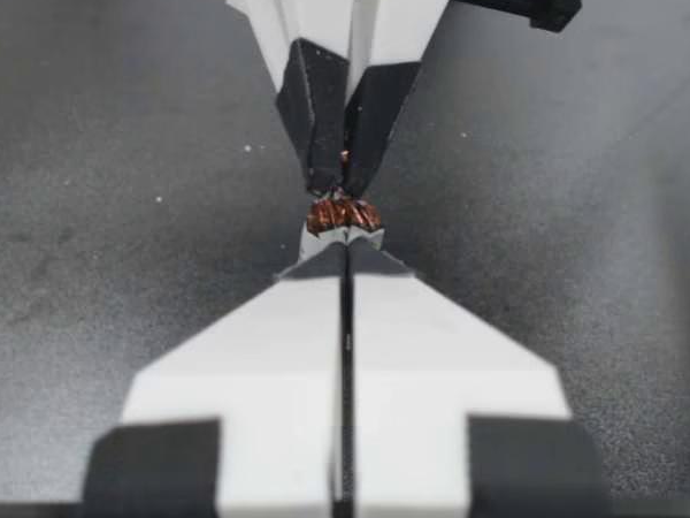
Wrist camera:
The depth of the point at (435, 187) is 397mm.
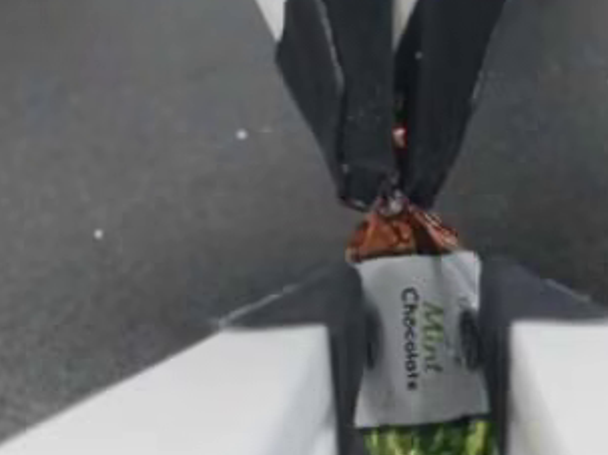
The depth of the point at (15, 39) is 486mm.
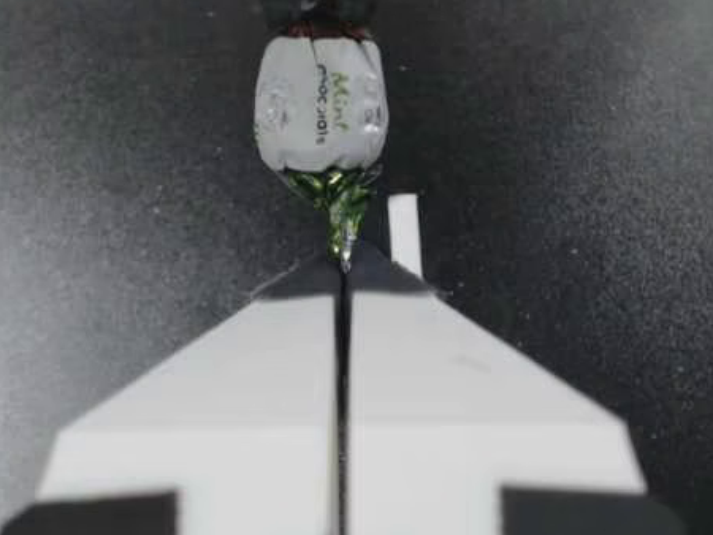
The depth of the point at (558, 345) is 315mm.
